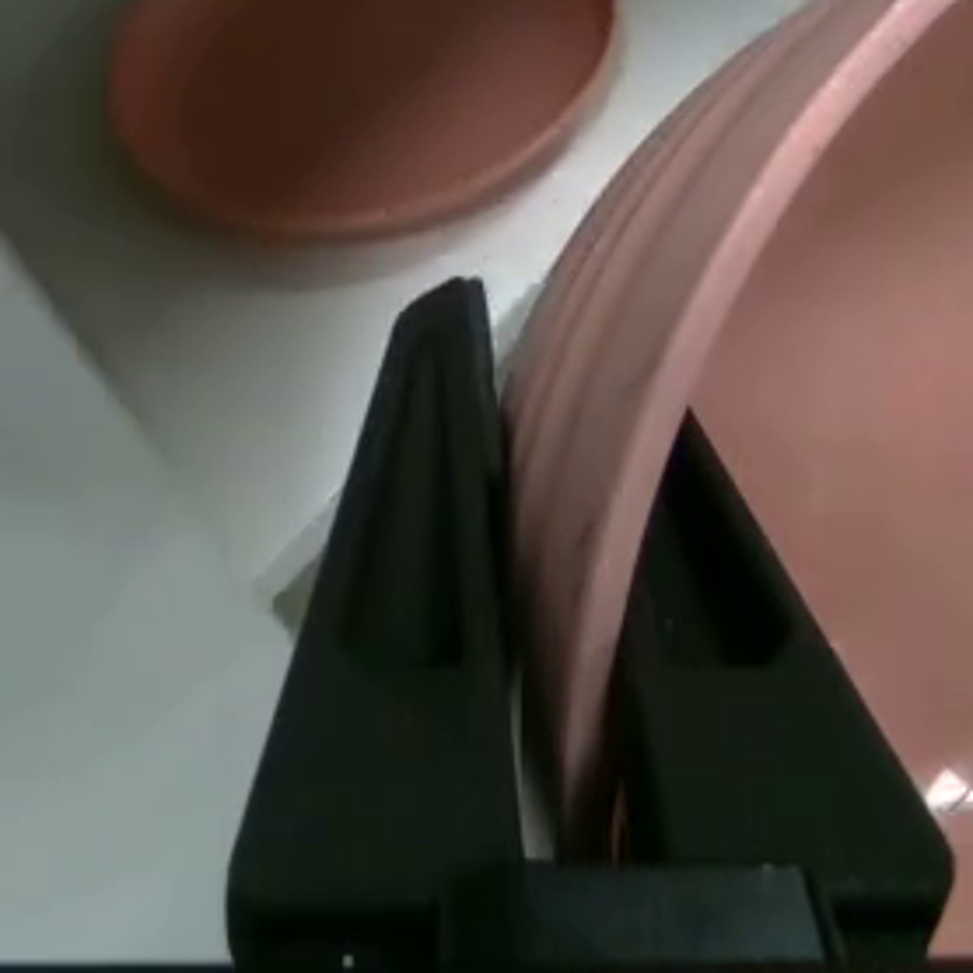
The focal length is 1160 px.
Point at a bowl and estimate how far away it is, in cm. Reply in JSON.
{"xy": [376, 29], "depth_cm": 39.5}
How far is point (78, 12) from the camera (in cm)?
44.4
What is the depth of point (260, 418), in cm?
33.1
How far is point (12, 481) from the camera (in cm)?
18.4
